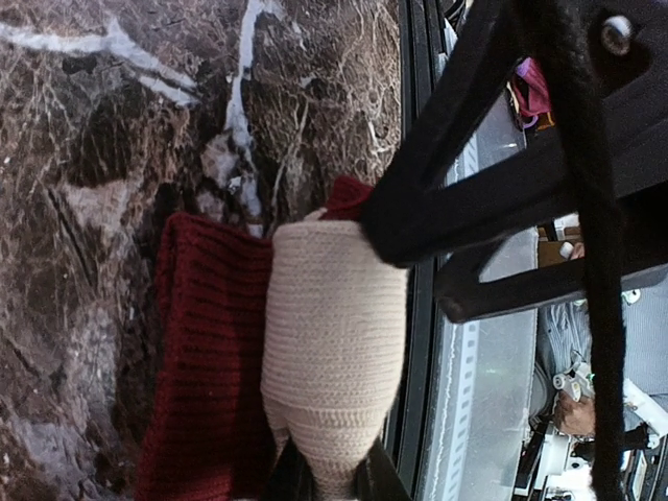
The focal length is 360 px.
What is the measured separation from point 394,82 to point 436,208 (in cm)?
13.5

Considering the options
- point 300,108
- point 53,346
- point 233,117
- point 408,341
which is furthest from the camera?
point 408,341

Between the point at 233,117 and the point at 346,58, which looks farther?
the point at 346,58

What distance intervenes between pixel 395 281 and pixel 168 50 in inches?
3.22

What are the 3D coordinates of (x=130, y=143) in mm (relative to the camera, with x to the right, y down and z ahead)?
(-44, -25, 71)

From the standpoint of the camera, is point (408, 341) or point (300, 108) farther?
point (408, 341)

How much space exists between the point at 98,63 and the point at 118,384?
72 millimetres

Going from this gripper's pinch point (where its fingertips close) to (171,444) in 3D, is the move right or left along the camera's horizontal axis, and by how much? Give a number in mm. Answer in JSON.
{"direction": "left", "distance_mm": 36}

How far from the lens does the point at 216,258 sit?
0.255 feet

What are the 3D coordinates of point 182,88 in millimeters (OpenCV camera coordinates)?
(-37, -42, 81)

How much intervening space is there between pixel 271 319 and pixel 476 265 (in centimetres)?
6.3

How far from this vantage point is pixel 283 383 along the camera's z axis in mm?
75

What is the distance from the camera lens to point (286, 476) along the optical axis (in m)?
0.064

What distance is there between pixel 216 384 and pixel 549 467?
90.5 cm

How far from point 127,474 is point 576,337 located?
95.3 cm

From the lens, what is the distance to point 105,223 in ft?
0.218

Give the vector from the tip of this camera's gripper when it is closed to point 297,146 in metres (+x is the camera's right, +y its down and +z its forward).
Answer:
(-0.011, -0.086, 0.023)

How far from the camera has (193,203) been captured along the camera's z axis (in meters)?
0.084

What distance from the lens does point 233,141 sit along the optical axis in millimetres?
94

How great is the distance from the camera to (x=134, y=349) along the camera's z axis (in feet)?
0.227

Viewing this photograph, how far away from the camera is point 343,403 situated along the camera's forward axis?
0.071m

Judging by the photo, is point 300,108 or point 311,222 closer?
point 311,222

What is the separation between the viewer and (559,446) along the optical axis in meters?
0.638

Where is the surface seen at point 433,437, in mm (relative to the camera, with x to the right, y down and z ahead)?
(65, 111, 188)

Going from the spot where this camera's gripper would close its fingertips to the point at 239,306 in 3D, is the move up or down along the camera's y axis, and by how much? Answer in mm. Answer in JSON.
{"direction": "up", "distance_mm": 39}

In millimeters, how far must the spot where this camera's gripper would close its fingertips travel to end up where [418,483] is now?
129

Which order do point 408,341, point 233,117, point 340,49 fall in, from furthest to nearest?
point 408,341 → point 340,49 → point 233,117
